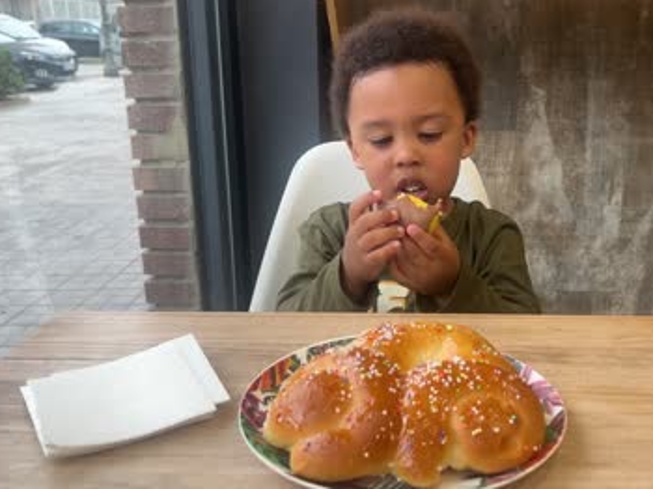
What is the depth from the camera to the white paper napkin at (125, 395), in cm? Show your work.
Edges: (33, 427), (217, 373)
Real size parallel to the image plane: about 19.2 cm
Apparent size = sqrt((217 - 33)^2 + (427 - 373)^2) = 192 px
Focal length: about 730 px
Distance = focal length * real size / apparent size = 730 * 19.2 / 192 = 73.0 cm
